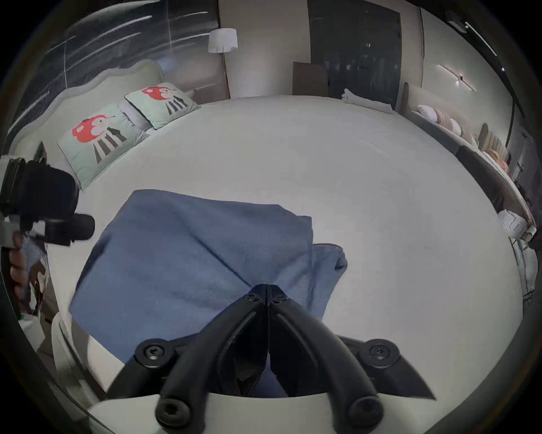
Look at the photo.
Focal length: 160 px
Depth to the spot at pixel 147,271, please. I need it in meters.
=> 0.130
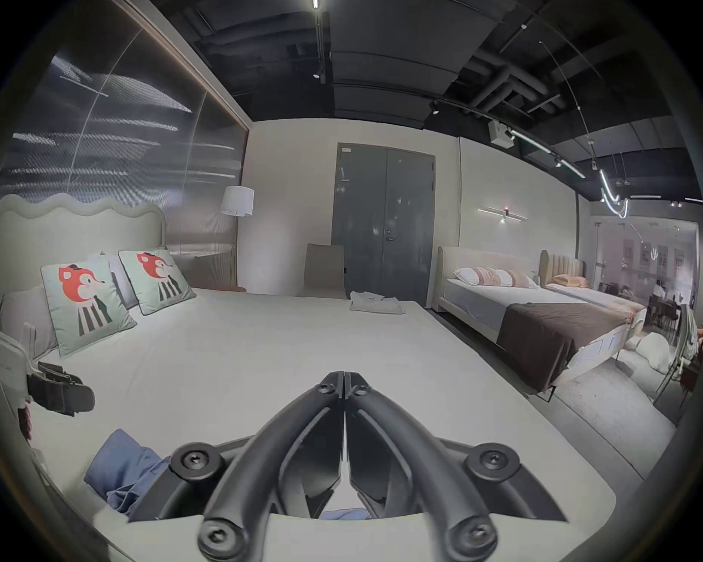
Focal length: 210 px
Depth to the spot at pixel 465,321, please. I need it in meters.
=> 2.134
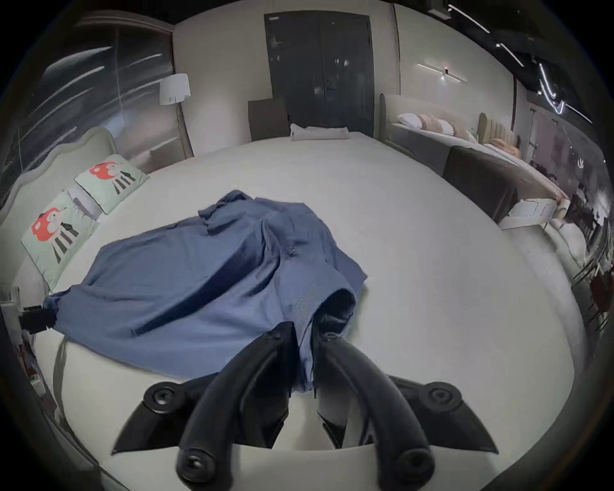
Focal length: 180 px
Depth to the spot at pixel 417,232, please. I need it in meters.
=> 0.268
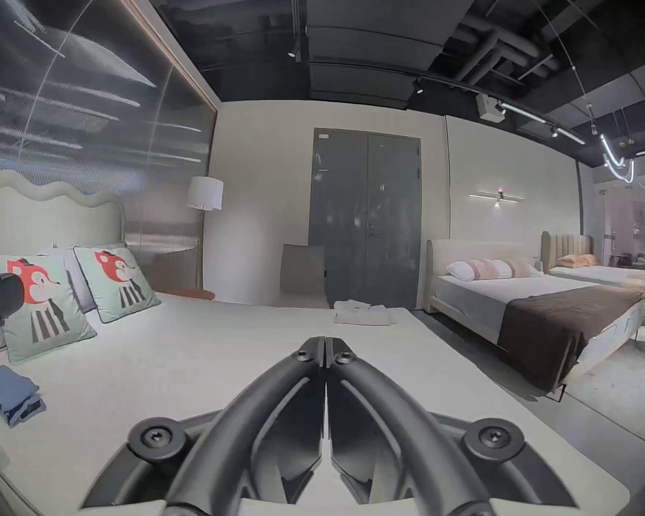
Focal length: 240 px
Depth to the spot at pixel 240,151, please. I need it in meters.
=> 2.817
